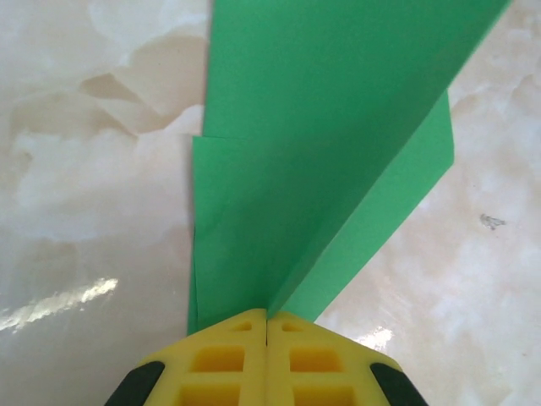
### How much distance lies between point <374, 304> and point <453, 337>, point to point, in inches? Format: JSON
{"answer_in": 1.4}

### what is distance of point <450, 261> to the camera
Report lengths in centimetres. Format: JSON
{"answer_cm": 12.1}

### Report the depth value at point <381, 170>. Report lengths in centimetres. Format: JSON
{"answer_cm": 11.7}

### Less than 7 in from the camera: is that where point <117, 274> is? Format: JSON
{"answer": true}

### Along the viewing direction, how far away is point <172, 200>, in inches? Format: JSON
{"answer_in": 3.7}

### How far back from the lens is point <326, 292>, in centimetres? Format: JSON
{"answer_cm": 10.4}

